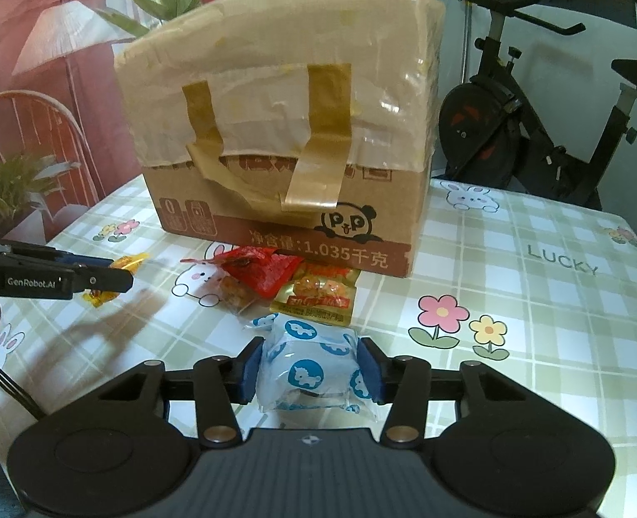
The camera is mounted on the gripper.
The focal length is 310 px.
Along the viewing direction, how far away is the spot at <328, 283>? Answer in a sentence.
It's 24.4 cm away.
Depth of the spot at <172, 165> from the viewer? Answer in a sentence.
It's about 27.0 cm away.
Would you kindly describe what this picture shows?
A black gripper reaches toward small wrapped packets in front of a taped cardboard box on a table with a green checked, floral cloth.
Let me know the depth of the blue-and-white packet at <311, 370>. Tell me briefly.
Looks like 11.9 cm.
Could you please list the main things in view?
Cardboard box, snack packets, robot grippers, patterned tablecloth, exercise bike
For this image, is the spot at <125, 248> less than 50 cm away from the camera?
yes
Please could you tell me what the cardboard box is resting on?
The cardboard box is on the table covered with a checked cloth.
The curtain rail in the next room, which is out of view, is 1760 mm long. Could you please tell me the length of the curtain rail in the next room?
1760 mm
